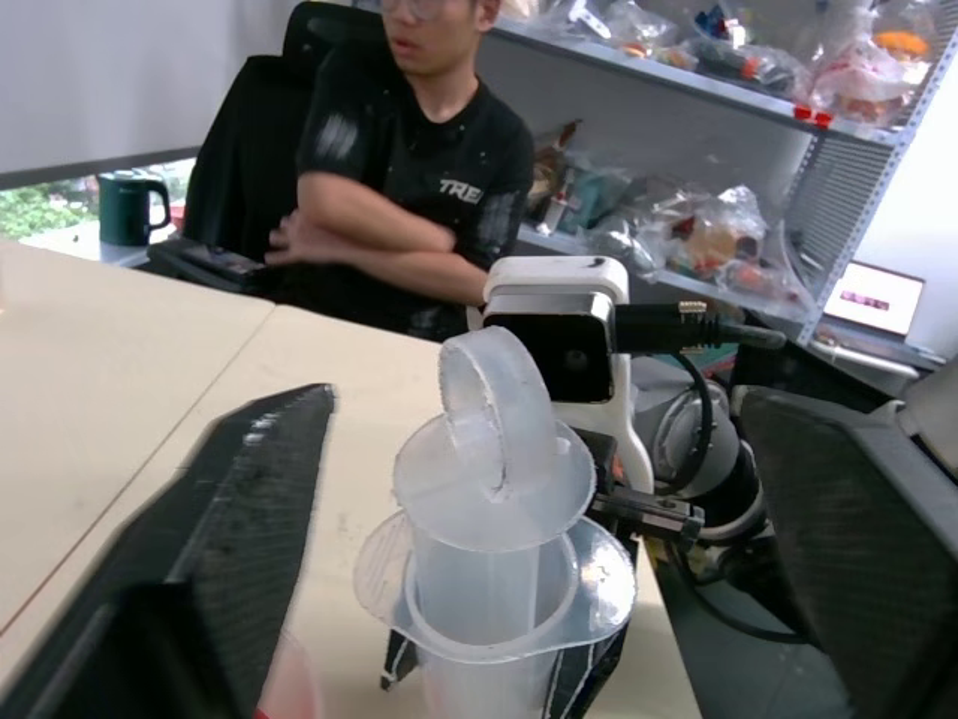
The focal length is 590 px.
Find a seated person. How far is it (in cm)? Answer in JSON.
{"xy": [404, 181], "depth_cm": 95.2}
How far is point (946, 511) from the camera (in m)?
0.06
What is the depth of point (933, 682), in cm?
6.2
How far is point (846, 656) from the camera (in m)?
0.07
